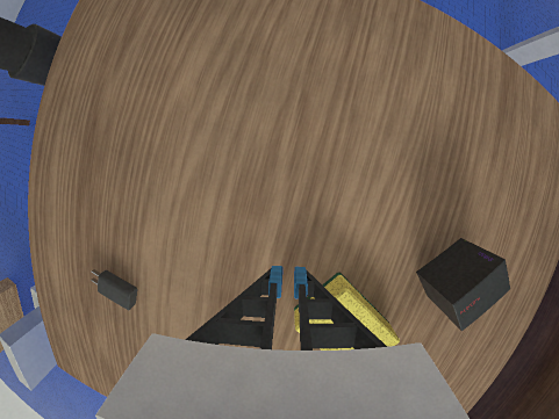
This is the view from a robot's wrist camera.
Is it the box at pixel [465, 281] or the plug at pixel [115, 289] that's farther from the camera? The plug.
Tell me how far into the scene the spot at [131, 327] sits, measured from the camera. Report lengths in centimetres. 26.7 cm.
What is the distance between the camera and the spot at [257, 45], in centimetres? 20.6 cm.
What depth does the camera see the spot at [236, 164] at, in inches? 8.9 in.
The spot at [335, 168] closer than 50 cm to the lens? Yes.
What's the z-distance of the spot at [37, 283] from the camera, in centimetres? 26.9 cm.
